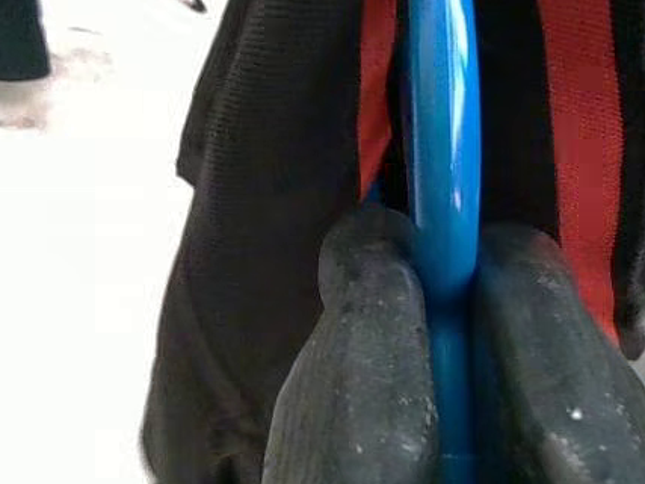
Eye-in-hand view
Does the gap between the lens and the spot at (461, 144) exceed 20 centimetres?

No

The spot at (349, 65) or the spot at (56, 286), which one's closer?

The spot at (349, 65)

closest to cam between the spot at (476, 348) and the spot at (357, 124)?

The spot at (476, 348)

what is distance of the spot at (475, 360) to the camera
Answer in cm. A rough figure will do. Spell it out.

Seven centimetres

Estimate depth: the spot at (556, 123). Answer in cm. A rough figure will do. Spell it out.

Ten centimetres

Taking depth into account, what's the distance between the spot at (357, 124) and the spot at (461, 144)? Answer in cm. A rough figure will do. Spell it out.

Four centimetres

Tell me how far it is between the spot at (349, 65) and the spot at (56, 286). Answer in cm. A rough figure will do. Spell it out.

Ninety-two centimetres

